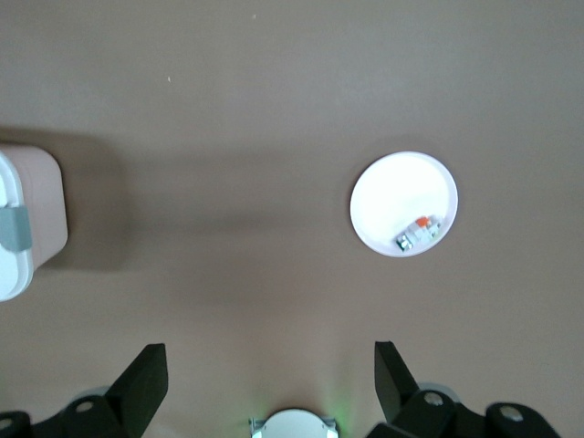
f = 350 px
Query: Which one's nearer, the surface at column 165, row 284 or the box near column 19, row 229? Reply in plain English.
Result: Closer: the box near column 19, row 229
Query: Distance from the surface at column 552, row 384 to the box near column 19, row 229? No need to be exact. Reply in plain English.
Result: I get 1007 millimetres.
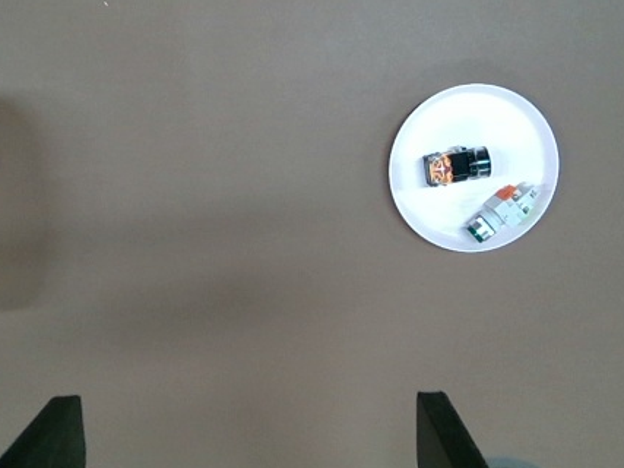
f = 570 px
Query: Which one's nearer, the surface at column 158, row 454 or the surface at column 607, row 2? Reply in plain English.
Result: Closer: the surface at column 607, row 2
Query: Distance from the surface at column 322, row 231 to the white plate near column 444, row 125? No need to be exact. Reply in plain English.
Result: I get 181 millimetres.
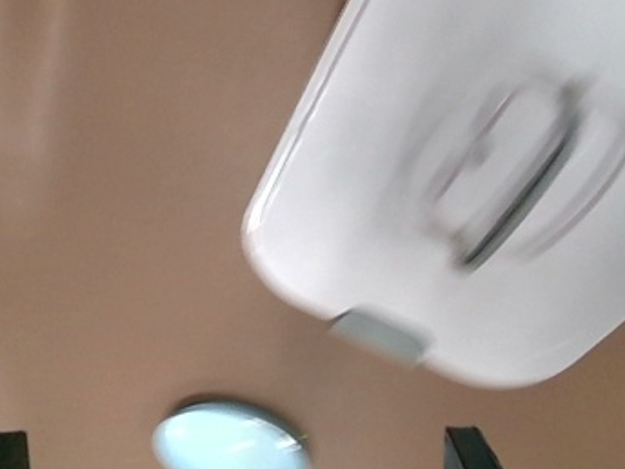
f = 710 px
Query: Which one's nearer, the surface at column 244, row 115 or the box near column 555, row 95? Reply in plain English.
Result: Closer: the box near column 555, row 95
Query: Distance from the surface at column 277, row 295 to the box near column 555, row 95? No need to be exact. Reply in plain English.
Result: I get 404 millimetres.
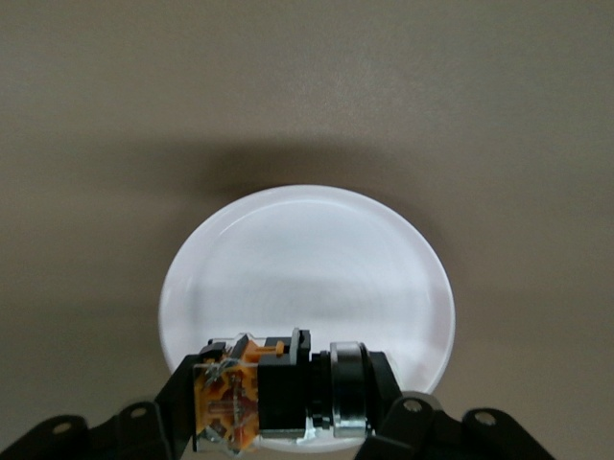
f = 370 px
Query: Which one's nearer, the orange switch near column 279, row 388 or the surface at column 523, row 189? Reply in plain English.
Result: Closer: the orange switch near column 279, row 388
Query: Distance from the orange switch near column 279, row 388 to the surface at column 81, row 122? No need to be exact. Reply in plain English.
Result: I get 189 millimetres.
